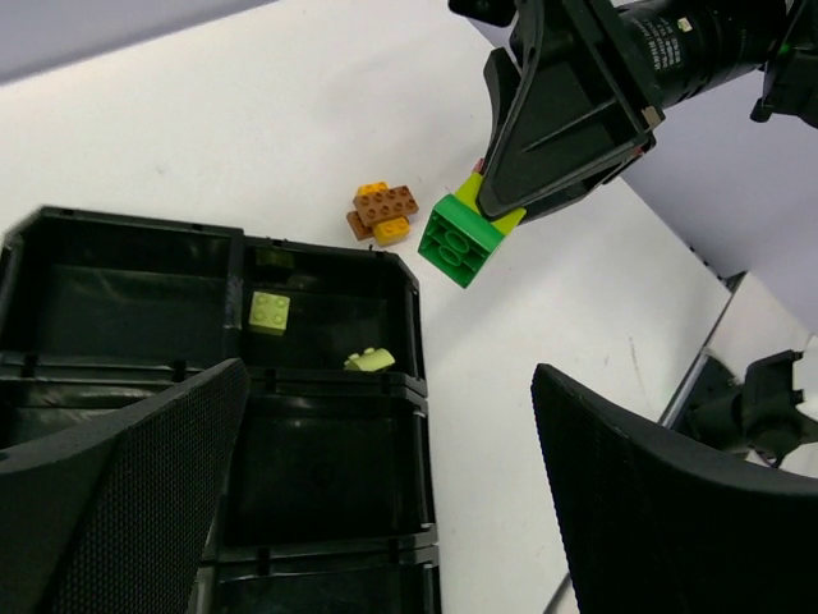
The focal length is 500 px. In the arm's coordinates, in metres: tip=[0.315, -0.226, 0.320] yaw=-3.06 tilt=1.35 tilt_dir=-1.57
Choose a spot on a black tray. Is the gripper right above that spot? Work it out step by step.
Black tray: pixel (359, 582)
Spot straight below the gripper: (273, 485)
Offset right in the picture ≈ 0.077 m
Offset up in the picture ≈ -0.072 m
Picture right, in the arm's axes = (cos(yaw), sin(yaw)) = (cos(-3.06), sin(-3.06)) = (-0.997, -0.082)
Picture up, in the arm's axes = (-sin(yaw), cos(yaw)) = (0.082, -0.997)
Move = offset right * picture right + offset up * picture up = 0.077 * (-0.997, -0.082) + (-0.072) * (0.082, -0.997) = (-0.083, 0.065) m
Target = tip + move = (0.315, -0.226) + (-0.083, 0.065) = (0.232, -0.161) m
Length of the move = sqrt((-0.083)^2 + 0.065^2) = 0.105 m
Lined up (within 0.02 m)? 0.105 >= 0.02, so no
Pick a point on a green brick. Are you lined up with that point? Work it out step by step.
Green brick: pixel (458, 242)
Spot straight below the gripper: (273, 485)
Offset right in the picture ≈ 0.042 m
Offset up in the picture ≈ 0.078 m
Picture right, in the arm's axes = (cos(yaw), sin(yaw)) = (cos(-3.06), sin(-3.06)) = (-0.997, -0.082)
Picture up, in the arm's axes = (-sin(yaw), cos(yaw)) = (0.082, -0.997)
Move = offset right * picture right + offset up * picture up = 0.042 * (-0.997, -0.082) + 0.078 * (0.082, -0.997) = (-0.035, -0.081) m
Target = tip + move = (0.315, -0.226) + (-0.035, -0.081) = (0.280, -0.307) m
Length of the move = sqrt((-0.035)^2 + (-0.081)^2) = 0.088 m
Lined up (within 0.02 m)? 0.088 >= 0.02, so no
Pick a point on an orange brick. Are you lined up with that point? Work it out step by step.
Orange brick: pixel (393, 230)
Spot straight below the gripper: (273, 485)
Offset right in the picture ≈ 0.086 m
Offset up in the picture ≈ 0.253 m
Picture right, in the arm's axes = (cos(yaw), sin(yaw)) = (cos(-3.06), sin(-3.06)) = (-0.997, -0.082)
Picture up, in the arm's axes = (-sin(yaw), cos(yaw)) = (0.082, -0.997)
Move = offset right * picture right + offset up * picture up = 0.086 * (-0.997, -0.082) + 0.253 * (0.082, -0.997) = (-0.065, -0.259) m
Target = tip + move = (0.315, -0.226) + (-0.065, -0.259) = (0.250, -0.485) m
Length of the move = sqrt((-0.065)^2 + (-0.259)^2) = 0.267 m
Lined up (within 0.02 m)? 0.267 >= 0.02, so no
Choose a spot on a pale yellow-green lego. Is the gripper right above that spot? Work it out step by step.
Pale yellow-green lego: pixel (269, 307)
Spot straight below the gripper: (273, 485)
Offset right in the picture ≈ -0.025 m
Offset up in the picture ≈ 0.148 m
Picture right, in the arm's axes = (cos(yaw), sin(yaw)) = (cos(-3.06), sin(-3.06)) = (-0.997, -0.082)
Picture up, in the arm's axes = (-sin(yaw), cos(yaw)) = (0.082, -0.997)
Move = offset right * picture right + offset up * picture up = -0.025 * (-0.997, -0.082) + 0.148 * (0.082, -0.997) = (0.037, -0.146) m
Target = tip + move = (0.315, -0.226) + (0.037, -0.146) = (0.352, -0.372) m
Length of the move = sqrt(0.037^2 + (-0.146)^2) = 0.151 m
Lined up (within 0.02 m)? 0.151 >= 0.02, so no
